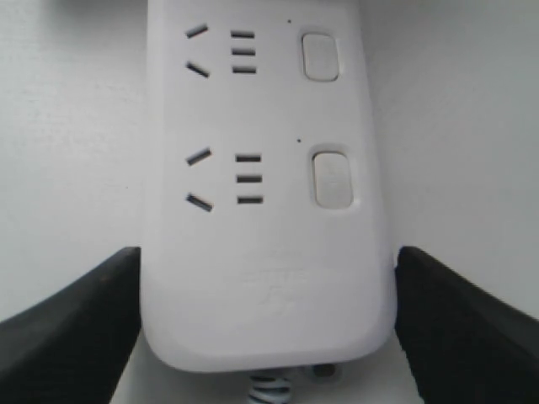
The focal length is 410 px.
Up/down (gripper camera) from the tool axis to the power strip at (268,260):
up
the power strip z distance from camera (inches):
4
